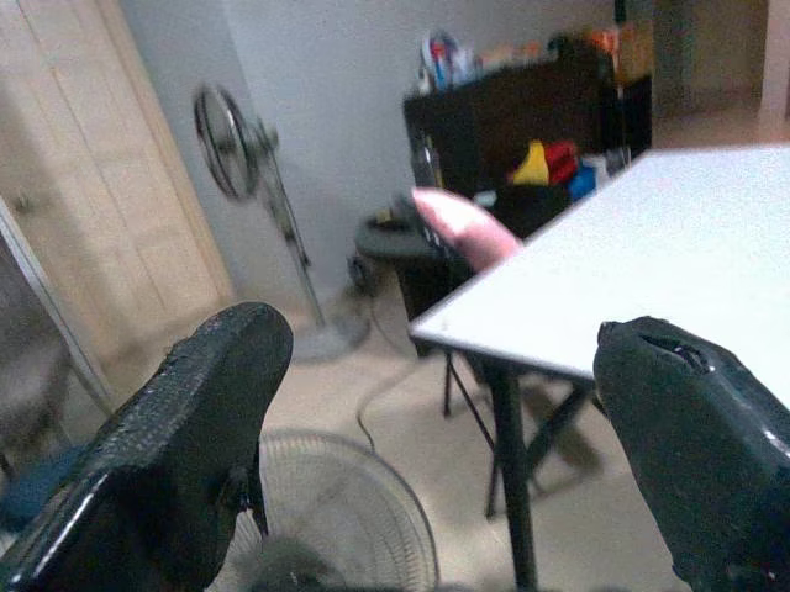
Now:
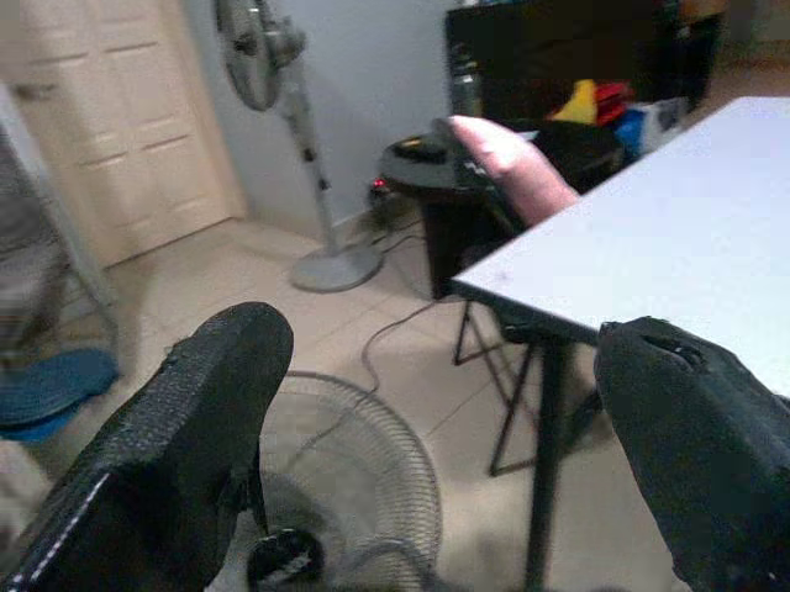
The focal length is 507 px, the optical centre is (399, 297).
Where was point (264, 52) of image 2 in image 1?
[241, 151]
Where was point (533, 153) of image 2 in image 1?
[485, 217]
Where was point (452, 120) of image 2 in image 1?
[413, 193]
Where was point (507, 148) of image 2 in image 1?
[461, 215]
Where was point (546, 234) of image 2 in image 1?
[489, 283]
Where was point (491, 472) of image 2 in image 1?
[488, 515]
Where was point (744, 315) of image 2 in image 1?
hidden
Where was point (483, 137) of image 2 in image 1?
[439, 208]
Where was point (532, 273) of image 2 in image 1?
[476, 320]
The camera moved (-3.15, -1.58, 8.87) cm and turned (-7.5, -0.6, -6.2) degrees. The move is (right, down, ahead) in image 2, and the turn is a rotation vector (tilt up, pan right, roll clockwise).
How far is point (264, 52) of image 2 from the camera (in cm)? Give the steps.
Same point in image 1: (241, 151)
Lens distortion: small
Without the rotation = (241, 151) rotated by (7.5, 0.6, 6.2) degrees = (260, 59)
Shift in y = 59 - 52 = 7 px, too small to triangulate
Depth: about 131.1 cm
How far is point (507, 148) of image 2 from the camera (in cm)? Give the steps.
Same point in image 1: (461, 215)
Lens distortion: small
Without the rotation = (461, 215) rotated by (7.5, 0.6, 6.2) degrees = (481, 153)
Shift in x = 481 - 507 = -26 px
Pixels from centre = 481 - 399 = 82 px
Depth = (focal length * move right - pixels from centre * move ahead) / shift = (507 * (-3.15) - 82 * 8.87) / (-26) = (-1597.05 - 727.34) / (-26) = -2324.39 / (-26) = 89.4 cm
